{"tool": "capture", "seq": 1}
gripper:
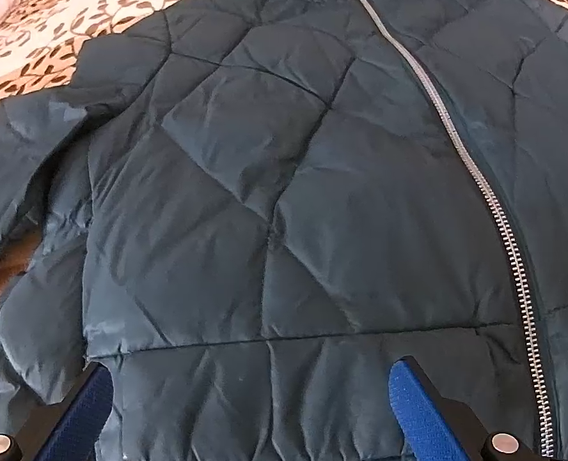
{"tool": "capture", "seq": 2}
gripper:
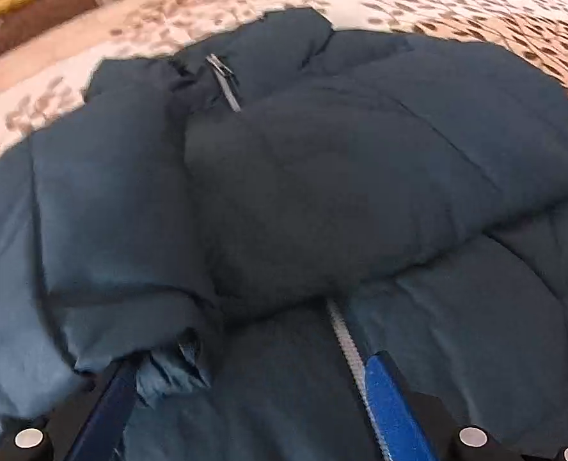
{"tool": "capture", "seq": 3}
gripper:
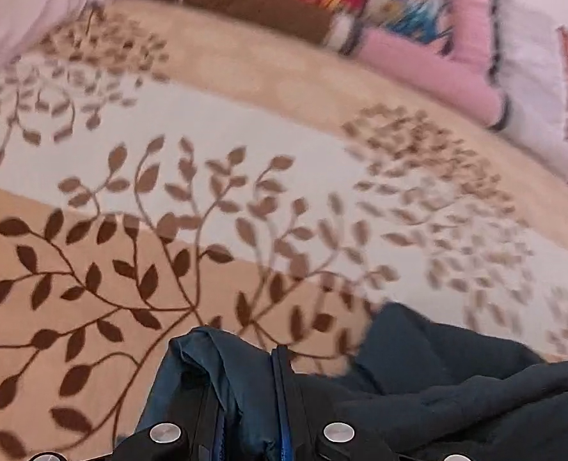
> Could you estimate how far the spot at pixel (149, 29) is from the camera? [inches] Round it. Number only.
22
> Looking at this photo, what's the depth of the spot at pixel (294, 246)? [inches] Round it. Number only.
15
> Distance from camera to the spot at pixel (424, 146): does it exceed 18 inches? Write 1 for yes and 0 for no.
1
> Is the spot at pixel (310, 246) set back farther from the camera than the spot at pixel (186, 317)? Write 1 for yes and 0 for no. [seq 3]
1
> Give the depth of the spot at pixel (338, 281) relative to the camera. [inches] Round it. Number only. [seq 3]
14
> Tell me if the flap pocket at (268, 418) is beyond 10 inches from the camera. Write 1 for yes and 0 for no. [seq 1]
0
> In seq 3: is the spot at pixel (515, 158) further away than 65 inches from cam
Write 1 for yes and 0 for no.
0
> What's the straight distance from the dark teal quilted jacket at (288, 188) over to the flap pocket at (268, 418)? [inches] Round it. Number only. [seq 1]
4
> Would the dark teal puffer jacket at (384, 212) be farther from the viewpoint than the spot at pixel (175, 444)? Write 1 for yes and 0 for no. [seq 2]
1
